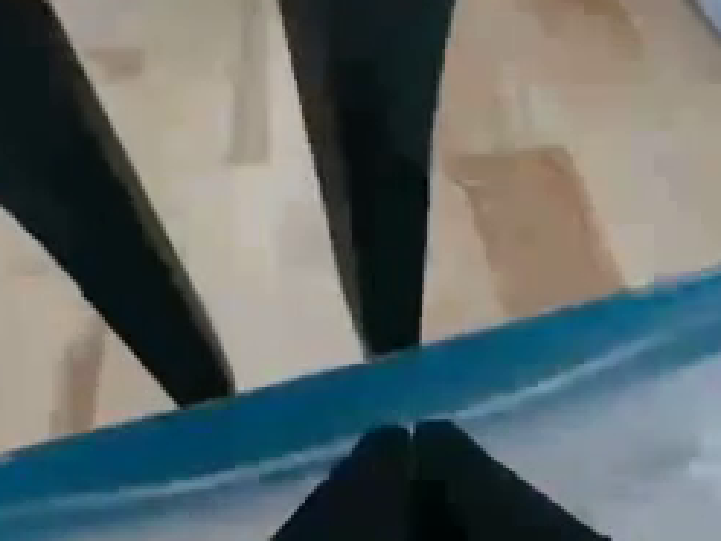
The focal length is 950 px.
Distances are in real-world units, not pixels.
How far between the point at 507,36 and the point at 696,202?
0.262 ft

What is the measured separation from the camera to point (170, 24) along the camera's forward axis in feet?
0.908

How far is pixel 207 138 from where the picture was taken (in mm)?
238

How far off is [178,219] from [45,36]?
12.9 centimetres

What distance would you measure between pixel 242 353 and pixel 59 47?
106mm

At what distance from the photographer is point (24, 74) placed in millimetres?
88

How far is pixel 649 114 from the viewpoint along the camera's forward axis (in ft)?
0.801

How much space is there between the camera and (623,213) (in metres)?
0.217

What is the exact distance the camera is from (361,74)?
0.315 feet

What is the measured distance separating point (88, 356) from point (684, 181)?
0.141 m

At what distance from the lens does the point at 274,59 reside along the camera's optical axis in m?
0.262

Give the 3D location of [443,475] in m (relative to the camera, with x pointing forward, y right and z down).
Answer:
(0.088, 0.008, 0.019)

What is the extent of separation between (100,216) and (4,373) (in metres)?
0.105

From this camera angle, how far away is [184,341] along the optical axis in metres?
0.101

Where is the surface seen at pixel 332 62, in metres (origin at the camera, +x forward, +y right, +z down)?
(0.095, -0.003, -0.021)

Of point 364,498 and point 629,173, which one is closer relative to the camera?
point 364,498

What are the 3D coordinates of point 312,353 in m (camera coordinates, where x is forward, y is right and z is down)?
(0.188, -0.010, 0.017)

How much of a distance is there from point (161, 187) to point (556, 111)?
4.02 inches

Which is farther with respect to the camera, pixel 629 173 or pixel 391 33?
pixel 629 173

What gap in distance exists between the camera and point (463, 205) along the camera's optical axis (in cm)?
22.0
